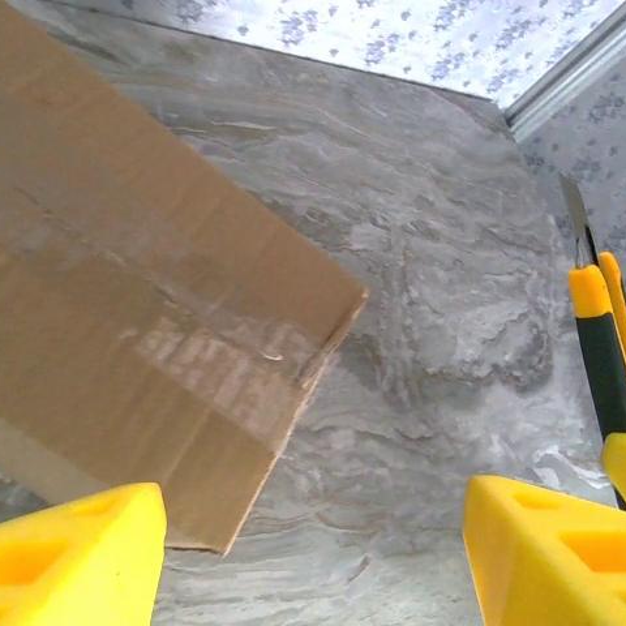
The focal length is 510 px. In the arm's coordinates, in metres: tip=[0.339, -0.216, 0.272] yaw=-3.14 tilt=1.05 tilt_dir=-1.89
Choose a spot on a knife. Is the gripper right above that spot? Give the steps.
Knife: at (600, 354)
Spot straight below the gripper: (175, 546)
Error right in the image ≈ 0.145 m
Error up in the image ≈ 0.072 m
Image right, in the arm's axes = (cos(yaw), sin(yaw)) = (cos(-3.14), sin(-3.14)) = (-1.000, -0.002)
Image up, in the arm's axes = (-sin(yaw), cos(yaw)) = (0.002, -1.000)
Move = error right * image right + error up * image up = 0.145 * (-1.000, -0.002) + 0.072 * (0.002, -1.000) = (-0.145, -0.072) m
Goal = tip + move = (0.339, -0.216) + (-0.145, -0.072) = (0.194, -0.288) m
Distance to move = sqrt((-0.145)^2 + (-0.072)^2) = 0.162 m
Lined up (within 0.02 m)? 0.162 >= 0.02, so no
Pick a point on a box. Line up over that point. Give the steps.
Box: at (77, 288)
Spot straight below the gripper: (175, 546)
Error right in the image ≈ -0.047 m
Error up in the image ≈ 0.079 m
Image right, in the arm's axes = (cos(yaw), sin(yaw)) = (cos(-3.14), sin(-3.14)) = (-1.000, -0.002)
Image up, in the arm's axes = (-sin(yaw), cos(yaw)) = (0.002, -1.000)
Move = error right * image right + error up * image up = -0.047 * (-1.000, -0.002) + 0.079 * (0.002, -1.000) = (0.047, -0.079) m
Goal = tip + move = (0.339, -0.216) + (0.047, -0.079) = (0.386, -0.295) m
Distance to move = sqrt(0.047^2 + (-0.079)^2) = 0.092 m
Already lined up (within 0.02 m)? 0.092 >= 0.02, so no
